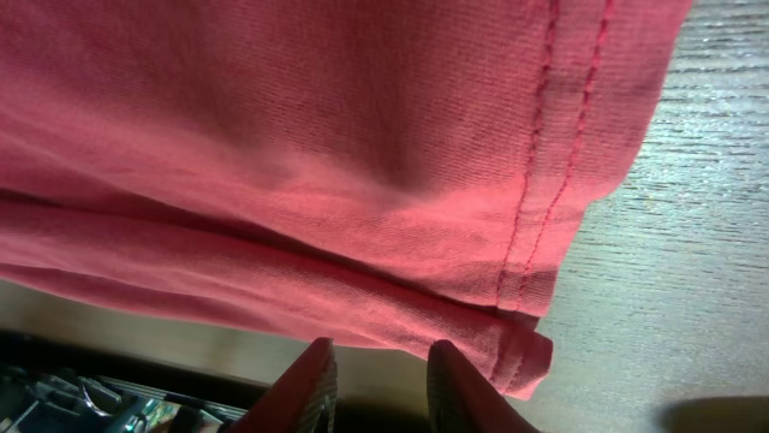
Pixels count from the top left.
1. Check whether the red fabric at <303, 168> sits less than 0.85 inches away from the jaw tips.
no
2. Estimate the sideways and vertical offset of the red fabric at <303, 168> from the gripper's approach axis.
left: 0.8 inches / up: 1.6 inches
